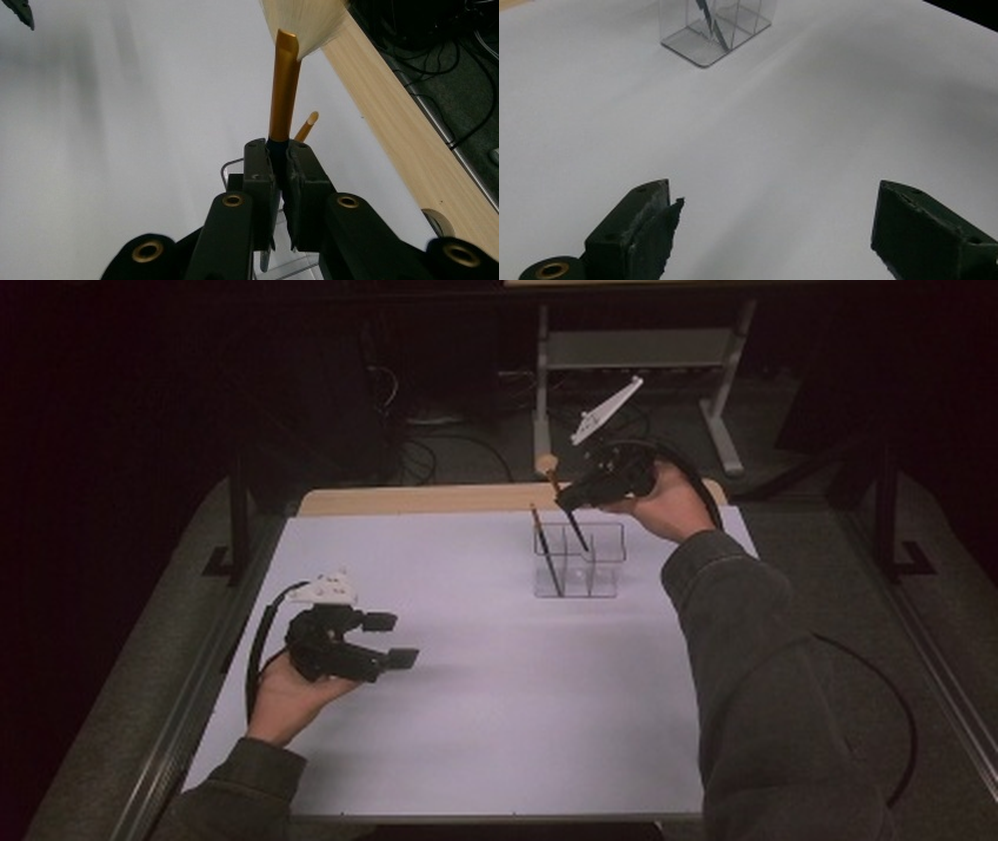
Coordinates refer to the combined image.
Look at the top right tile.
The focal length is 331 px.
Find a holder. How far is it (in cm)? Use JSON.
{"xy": [704, 50], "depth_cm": 31.3}
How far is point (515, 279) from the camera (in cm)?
18.5
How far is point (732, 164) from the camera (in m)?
0.256
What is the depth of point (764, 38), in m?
0.359
